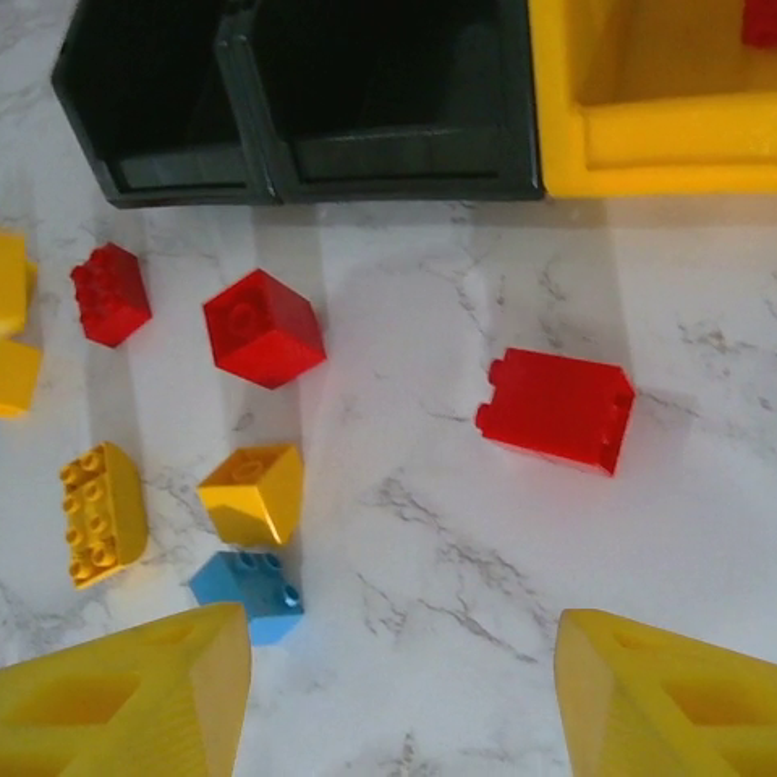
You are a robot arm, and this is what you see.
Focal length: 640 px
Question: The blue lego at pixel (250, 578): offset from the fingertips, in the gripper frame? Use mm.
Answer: Left: 59 millimetres / down: 94 millimetres / forward: 122 millimetres.

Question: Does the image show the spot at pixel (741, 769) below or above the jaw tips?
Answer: Below.

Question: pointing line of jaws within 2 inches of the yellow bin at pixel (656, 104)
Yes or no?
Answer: No.

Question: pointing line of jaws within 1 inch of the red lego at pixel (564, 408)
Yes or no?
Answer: No.

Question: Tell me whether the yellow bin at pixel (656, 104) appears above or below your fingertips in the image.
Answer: Above.

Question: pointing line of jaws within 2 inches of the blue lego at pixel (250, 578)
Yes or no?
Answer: No.

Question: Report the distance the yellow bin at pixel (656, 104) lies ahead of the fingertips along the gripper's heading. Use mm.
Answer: Approximately 144 millimetres.

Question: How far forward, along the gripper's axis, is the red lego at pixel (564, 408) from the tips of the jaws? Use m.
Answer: Approximately 0.109 metres.

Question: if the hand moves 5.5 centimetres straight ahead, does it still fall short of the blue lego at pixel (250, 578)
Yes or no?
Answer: Yes.

